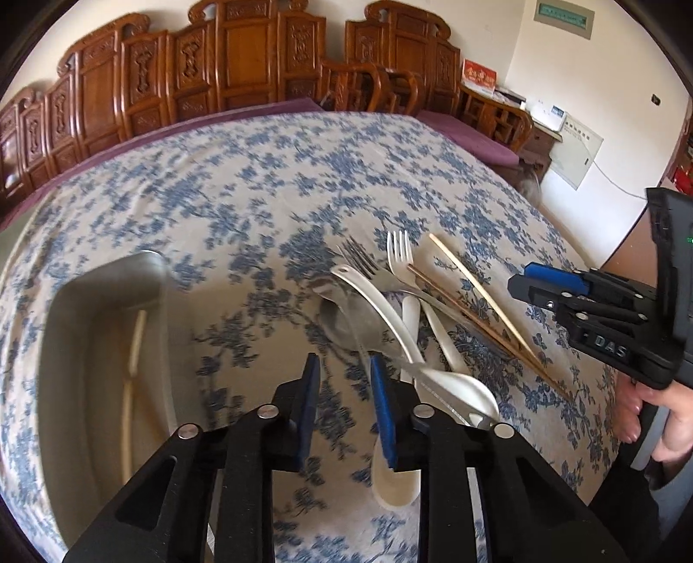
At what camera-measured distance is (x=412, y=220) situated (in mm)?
289

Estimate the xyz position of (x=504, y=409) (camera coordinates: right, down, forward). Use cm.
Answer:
(12.4, 8.9, 16.7)

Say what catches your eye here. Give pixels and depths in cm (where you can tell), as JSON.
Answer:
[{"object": "white spoon", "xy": [392, 477]}, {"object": "chopsticks", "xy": [132, 360], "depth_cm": 15.0}, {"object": "metal tray", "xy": [108, 347]}]

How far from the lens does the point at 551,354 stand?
20.1 centimetres

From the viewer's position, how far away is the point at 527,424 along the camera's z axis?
0.159 m

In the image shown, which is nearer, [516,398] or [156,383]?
[156,383]

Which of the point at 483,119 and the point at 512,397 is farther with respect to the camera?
the point at 483,119

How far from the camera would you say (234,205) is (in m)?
0.267

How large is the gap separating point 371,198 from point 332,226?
3.01 inches

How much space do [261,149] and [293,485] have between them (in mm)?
435

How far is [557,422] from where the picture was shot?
15.9 centimetres

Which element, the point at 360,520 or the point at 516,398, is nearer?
the point at 360,520

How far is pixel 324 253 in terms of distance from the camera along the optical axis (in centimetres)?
23.9

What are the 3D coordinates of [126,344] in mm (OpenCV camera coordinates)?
(-173, 40, 155)

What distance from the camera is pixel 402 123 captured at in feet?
1.788

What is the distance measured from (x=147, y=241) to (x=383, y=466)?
11.83 inches

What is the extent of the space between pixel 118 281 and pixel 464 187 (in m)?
0.454

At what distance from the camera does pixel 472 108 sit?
1090 mm
